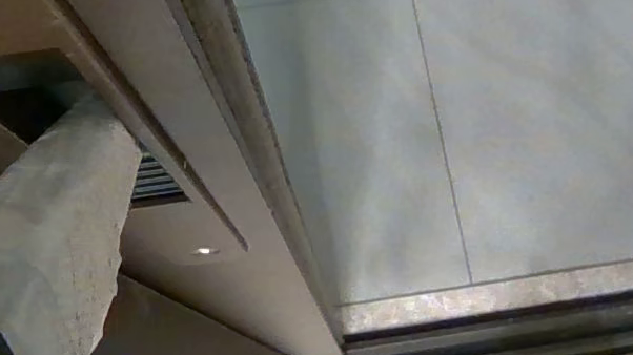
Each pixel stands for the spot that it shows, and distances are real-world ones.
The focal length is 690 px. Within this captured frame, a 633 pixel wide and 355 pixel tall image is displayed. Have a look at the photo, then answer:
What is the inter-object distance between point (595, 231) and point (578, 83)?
301 millimetres

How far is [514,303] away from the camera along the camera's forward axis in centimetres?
122.2

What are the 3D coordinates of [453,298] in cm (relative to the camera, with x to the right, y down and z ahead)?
(24.7, 21.7, 124.0)

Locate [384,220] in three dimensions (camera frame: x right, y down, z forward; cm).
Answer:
(12.9, 7.9, 131.5)

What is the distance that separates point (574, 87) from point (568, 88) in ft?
0.04

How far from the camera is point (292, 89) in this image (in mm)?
1398

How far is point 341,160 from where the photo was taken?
1351 millimetres

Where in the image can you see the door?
(113,11)

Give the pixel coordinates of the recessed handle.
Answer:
(8,74)

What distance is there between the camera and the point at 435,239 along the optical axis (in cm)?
129.9

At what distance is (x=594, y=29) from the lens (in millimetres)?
1380

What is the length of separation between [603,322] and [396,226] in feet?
1.32

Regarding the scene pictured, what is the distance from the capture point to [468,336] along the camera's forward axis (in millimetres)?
1201

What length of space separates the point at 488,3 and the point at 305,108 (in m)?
0.45

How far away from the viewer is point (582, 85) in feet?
4.45

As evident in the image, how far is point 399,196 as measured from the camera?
132.3cm
